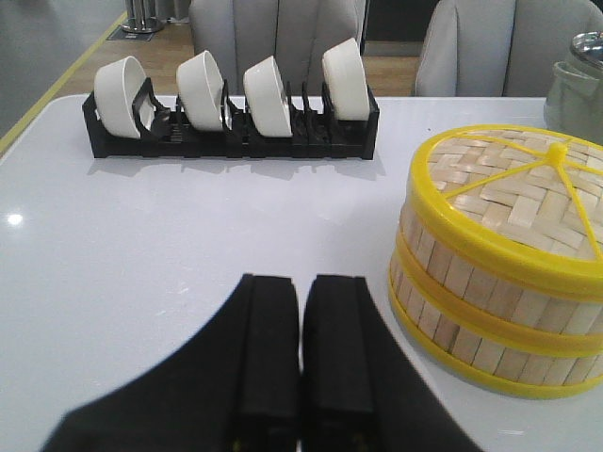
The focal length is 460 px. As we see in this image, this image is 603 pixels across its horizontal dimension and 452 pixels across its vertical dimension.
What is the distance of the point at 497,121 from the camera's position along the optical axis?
82.3 centimetres

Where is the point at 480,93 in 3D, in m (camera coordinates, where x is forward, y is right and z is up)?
(1.074, 0.413, 0.257)

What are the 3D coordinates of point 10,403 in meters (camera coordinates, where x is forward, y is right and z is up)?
(0.362, -0.227, -0.155)

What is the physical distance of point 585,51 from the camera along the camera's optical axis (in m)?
0.70

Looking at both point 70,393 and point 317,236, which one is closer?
point 70,393

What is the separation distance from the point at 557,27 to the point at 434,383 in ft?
3.12

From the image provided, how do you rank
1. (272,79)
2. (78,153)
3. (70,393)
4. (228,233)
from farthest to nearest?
(78,153) > (272,79) > (228,233) > (70,393)

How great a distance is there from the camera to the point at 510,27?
3.437ft

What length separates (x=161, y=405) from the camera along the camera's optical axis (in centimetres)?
6.7

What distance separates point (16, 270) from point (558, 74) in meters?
0.75

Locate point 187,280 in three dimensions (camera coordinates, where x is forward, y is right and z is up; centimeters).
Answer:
(47.4, -11.8, -7.7)

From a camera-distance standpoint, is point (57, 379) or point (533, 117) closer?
point (57, 379)

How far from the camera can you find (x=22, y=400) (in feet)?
1.19

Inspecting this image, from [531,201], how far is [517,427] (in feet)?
0.58

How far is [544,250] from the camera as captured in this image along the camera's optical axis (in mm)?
317

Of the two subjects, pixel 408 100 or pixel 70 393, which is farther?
pixel 408 100

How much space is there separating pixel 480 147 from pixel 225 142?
1.228ft

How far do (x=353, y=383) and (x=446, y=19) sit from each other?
3.508 ft

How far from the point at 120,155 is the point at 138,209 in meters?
0.14

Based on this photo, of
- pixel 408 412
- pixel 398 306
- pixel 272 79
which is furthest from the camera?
pixel 272 79

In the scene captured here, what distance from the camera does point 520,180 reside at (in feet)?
1.21

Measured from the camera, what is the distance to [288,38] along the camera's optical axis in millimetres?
1482

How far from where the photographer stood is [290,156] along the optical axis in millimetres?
685
